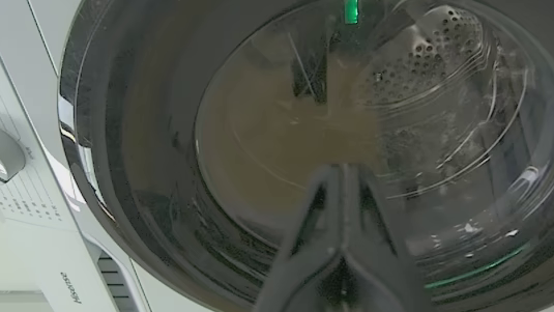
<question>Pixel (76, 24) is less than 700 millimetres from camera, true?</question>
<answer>Yes.</answer>
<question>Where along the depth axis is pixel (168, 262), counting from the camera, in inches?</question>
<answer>Close to 19.8 inches.</answer>
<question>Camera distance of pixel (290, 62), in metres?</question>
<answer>Roughly 0.422 metres.</answer>
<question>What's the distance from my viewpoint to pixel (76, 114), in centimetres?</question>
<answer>Roughly 40.0 centimetres from the viewpoint.</answer>
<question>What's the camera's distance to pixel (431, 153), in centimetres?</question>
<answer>Roughly 49.9 centimetres.</answer>
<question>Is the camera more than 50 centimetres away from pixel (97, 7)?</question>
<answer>No.</answer>
